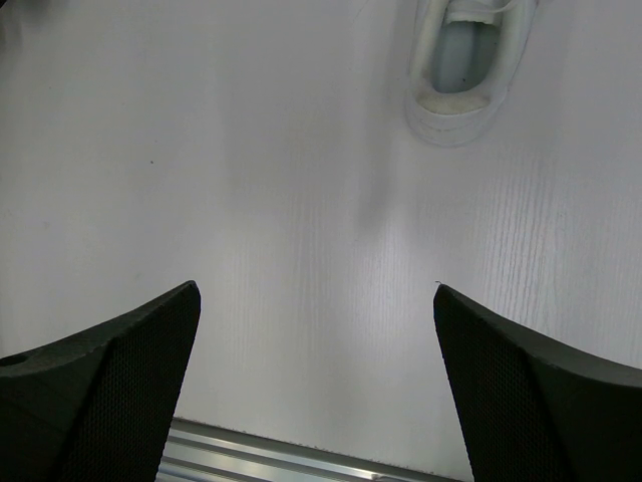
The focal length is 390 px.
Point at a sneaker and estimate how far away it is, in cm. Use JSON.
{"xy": [468, 45], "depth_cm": 30.6}
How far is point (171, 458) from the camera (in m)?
0.47
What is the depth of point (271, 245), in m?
0.40
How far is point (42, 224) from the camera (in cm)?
47.3
